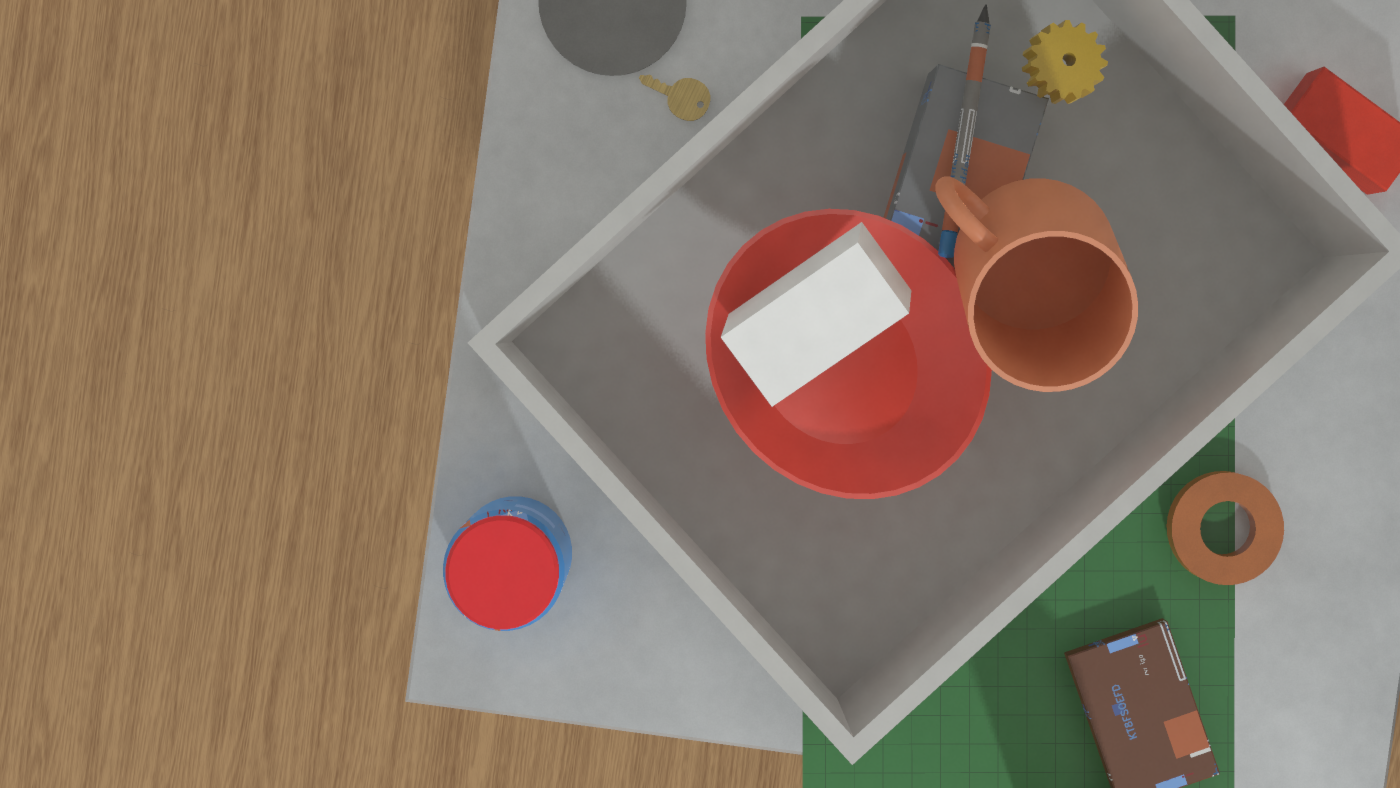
### Point column 209, row 189 from the block near column 817, row 314, distance?
Looks like 0.92 m.

### What is the distance between the camera and the jar near column 508, row 563?
1.68 m or so.

### Tell me how far into the scene the pen near column 966, row 123 sits, measured from the camera.
The camera is 1.74 m from the pen near column 966, row 123.

### Between the mug near column 1041, row 285 and point column 302, row 339, which is nearer the lens?
The mug near column 1041, row 285.

### The block near column 817, row 314 — depth?
It's 1.65 m away.

### For this image, determine the depth of point column 484, row 2.
Estimated at 2.44 m.

